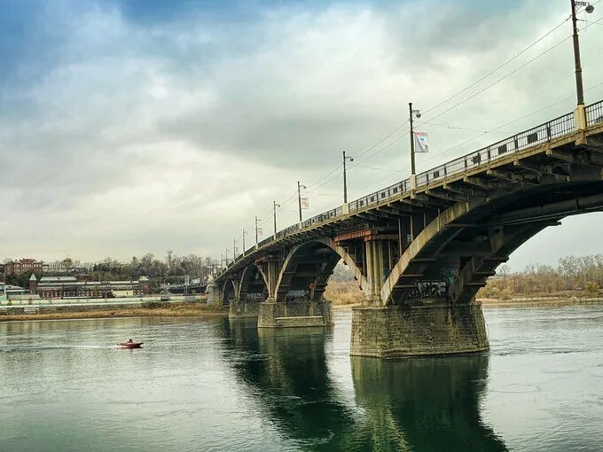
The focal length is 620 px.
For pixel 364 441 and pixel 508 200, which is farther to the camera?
pixel 508 200

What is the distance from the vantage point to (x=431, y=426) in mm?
29939

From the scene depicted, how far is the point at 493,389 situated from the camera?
37.3 meters

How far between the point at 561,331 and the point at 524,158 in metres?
46.7

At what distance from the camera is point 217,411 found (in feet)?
114

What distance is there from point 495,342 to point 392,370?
21040mm

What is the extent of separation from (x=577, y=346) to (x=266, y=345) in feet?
108

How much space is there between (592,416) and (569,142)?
44.5 feet

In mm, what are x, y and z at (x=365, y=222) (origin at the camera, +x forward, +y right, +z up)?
(52243, 5462, 261)

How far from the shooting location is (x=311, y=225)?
6637 centimetres

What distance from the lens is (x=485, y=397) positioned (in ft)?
116

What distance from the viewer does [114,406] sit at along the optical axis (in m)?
36.7

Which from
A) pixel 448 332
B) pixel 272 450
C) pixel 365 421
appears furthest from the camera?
pixel 448 332

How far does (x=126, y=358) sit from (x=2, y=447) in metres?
33.8

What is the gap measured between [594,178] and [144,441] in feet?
76.1

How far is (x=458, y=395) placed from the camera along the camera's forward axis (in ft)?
119

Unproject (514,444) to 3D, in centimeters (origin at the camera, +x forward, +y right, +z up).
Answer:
(2592, 900, -922)

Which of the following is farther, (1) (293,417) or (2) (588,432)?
(1) (293,417)

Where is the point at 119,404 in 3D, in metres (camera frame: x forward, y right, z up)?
(37.24, -10.99, -10.78)

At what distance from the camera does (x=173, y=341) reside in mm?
78996

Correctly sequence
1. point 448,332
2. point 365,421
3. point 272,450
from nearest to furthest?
point 272,450 → point 365,421 → point 448,332

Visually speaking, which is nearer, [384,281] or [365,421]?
[365,421]

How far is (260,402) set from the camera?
37269 millimetres
